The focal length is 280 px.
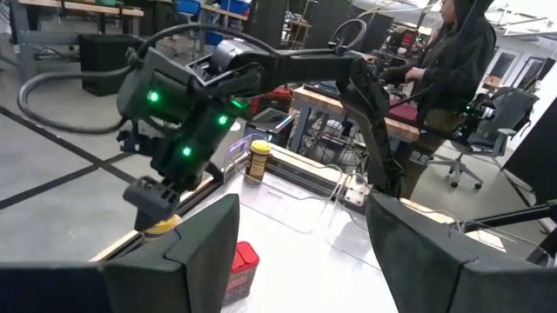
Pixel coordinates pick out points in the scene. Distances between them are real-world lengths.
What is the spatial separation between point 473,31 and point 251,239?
5.160 ft

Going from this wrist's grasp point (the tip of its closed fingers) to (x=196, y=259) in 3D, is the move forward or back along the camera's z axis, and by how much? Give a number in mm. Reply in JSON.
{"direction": "back", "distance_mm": 47}

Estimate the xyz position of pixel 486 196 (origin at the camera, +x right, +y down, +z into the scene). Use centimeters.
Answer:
(229.4, 41.4, 309.8)

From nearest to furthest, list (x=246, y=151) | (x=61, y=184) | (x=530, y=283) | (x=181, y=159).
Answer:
(x=530, y=283) → (x=181, y=159) → (x=246, y=151) → (x=61, y=184)

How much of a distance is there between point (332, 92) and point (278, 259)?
1.54 m

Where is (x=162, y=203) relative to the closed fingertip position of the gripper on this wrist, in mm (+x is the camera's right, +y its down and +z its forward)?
(-140, 29, 199)

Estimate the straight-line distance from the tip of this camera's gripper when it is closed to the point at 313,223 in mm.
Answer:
558

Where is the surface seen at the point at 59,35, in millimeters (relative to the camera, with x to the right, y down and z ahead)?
(-2210, -1239, 2792)

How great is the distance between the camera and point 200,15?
16.267 feet

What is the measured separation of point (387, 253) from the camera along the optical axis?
8.8 centimetres

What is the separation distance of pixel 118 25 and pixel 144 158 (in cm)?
233.3

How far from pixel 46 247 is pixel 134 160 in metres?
0.92

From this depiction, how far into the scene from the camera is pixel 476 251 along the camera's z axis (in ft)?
0.20

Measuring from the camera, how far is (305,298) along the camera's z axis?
18.58 inches

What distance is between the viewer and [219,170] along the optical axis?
68.7 centimetres

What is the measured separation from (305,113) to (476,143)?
197.9 cm

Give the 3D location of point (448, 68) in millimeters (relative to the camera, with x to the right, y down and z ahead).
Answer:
(904, -487, 1501)

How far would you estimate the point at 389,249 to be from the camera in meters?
0.09

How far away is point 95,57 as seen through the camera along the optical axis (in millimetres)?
2839

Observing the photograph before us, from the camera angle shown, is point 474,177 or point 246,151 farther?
point 474,177

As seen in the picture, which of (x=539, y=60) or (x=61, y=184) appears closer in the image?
(x=61, y=184)

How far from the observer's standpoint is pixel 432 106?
65.25 inches

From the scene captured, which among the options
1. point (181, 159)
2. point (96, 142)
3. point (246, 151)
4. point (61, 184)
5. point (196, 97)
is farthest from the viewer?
point (96, 142)

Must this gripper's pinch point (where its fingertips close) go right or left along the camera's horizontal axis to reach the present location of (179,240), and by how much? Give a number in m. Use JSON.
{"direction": "left", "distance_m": 0.034}

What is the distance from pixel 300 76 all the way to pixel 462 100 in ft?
5.12

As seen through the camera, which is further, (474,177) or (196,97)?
(474,177)

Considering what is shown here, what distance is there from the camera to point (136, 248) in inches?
18.51
